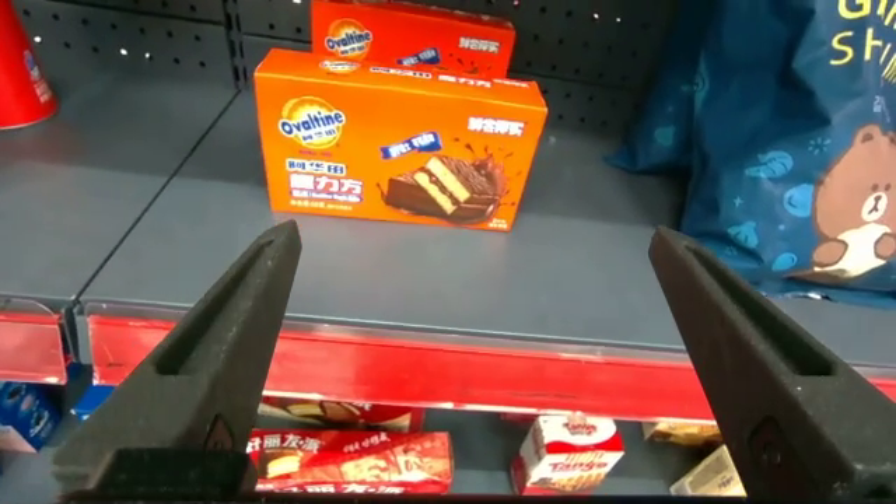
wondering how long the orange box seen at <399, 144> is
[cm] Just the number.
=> 17.4
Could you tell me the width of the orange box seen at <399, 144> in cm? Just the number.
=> 10.3
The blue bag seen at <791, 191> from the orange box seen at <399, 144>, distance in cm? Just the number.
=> 25.0
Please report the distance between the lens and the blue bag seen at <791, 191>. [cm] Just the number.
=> 28.9
